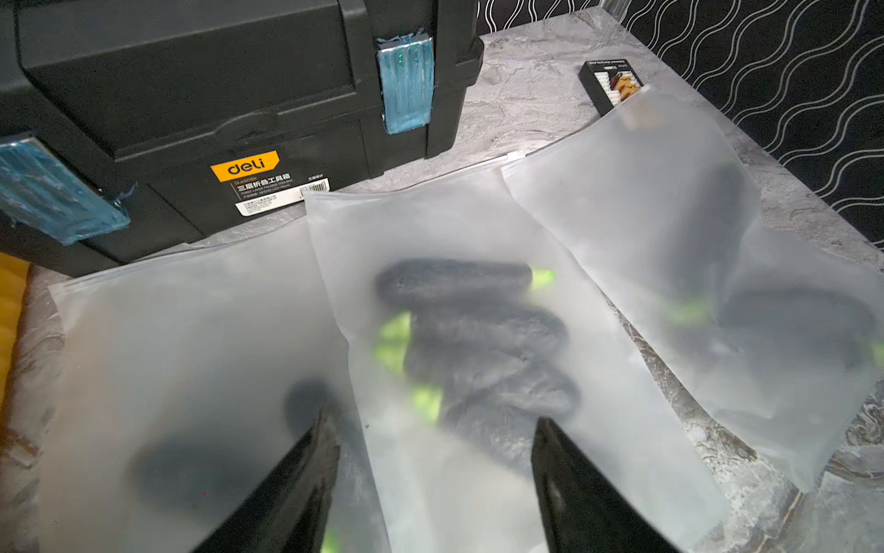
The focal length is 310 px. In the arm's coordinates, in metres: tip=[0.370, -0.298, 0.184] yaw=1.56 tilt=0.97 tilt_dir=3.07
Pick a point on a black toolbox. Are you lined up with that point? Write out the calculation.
Black toolbox: pixel (191, 96)
Spot straight below the gripper: (418, 440)
Error right in the picture ≈ -0.151 m
Error up in the picture ≈ 0.180 m
Picture right, in the arm's axes = (cos(yaw), sin(yaw)) = (cos(1.56), sin(1.56)) = (0.011, 1.000)
Picture up, in the arm's axes = (-sin(yaw), cos(yaw)) = (-1.000, 0.011)
Move = error right × picture right + error up × picture up = -0.151 × (0.011, 1.000) + 0.180 × (-1.000, 0.011) = (-0.182, -0.149) m
New position = tip + move = (0.370, -0.298) + (-0.182, -0.149) = (0.188, -0.447) m
Distance to move = √((-0.182)² + (-0.149)²) = 0.235 m
Lined up (within 0.02 m)? 0.235 ≥ 0.02, so no
